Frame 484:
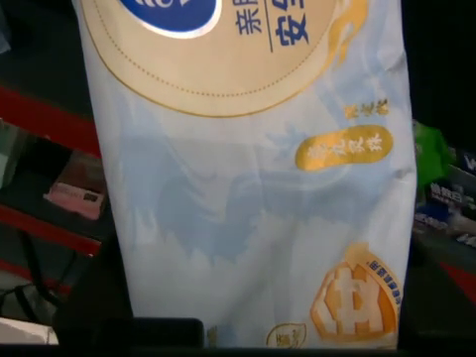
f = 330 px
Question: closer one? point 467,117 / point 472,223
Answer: point 472,223

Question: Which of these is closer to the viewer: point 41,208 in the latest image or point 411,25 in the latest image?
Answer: point 411,25 in the latest image

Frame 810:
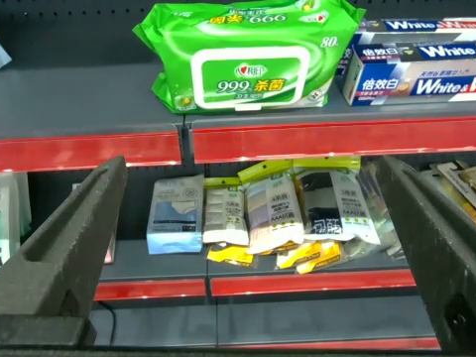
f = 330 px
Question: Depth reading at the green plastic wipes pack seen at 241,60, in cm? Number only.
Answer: 30.3

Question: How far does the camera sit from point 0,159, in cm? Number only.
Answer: 35.6

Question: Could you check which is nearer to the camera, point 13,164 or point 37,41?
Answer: point 13,164

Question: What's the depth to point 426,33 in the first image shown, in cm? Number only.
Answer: 45.9

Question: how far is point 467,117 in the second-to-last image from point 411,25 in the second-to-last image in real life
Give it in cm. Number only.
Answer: 16.3

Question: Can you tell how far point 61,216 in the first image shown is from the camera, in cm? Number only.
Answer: 66.8

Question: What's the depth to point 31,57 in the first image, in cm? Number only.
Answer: 35.2

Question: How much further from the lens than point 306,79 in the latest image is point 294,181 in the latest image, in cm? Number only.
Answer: 41.0

